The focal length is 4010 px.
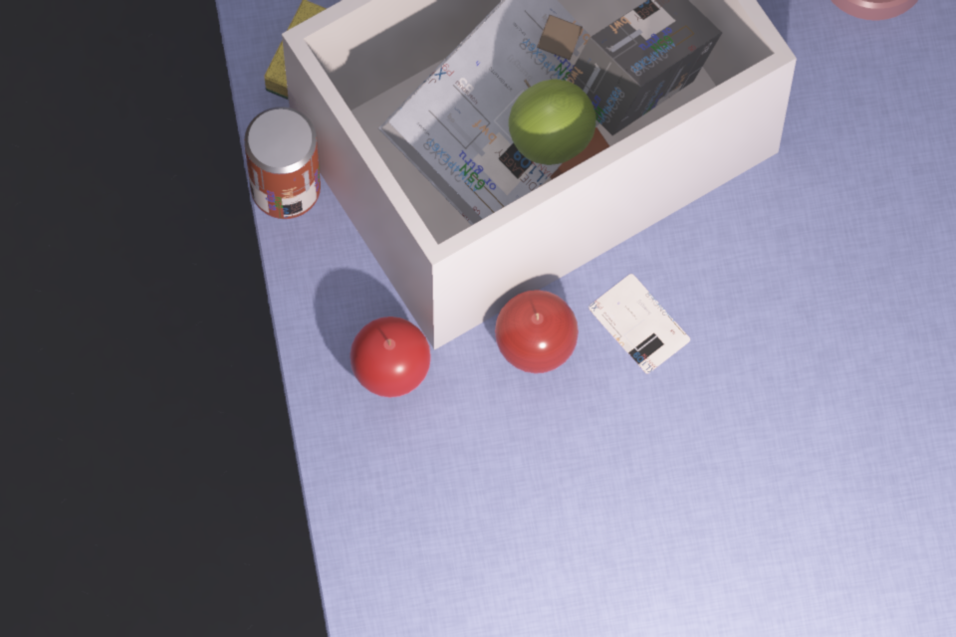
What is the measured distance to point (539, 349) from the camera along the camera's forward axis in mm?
3650

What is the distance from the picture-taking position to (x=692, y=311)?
3.73 meters

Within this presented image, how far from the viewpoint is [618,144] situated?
354.8 cm

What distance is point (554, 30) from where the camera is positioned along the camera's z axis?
363.1cm

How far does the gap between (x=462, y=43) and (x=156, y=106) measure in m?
1.07

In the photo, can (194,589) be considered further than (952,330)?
Yes

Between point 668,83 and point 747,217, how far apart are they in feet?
0.59

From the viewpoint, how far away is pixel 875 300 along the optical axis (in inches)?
146.97

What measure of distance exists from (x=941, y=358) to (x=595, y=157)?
0.41m

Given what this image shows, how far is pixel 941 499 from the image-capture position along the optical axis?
3666 mm

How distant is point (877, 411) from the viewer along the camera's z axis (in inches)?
145.48

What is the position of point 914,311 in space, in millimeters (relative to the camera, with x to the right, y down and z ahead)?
(407, -7, 3729)

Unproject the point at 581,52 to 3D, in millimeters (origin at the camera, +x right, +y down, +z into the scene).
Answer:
(95, -245, 3679)

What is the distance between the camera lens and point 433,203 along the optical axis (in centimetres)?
376.2

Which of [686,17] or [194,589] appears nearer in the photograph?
[686,17]

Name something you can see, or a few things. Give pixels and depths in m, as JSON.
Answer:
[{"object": "box", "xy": [643, 60], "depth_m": 3.608}, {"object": "card", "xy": [639, 323], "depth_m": 3.723}]

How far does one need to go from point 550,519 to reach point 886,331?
0.36 meters
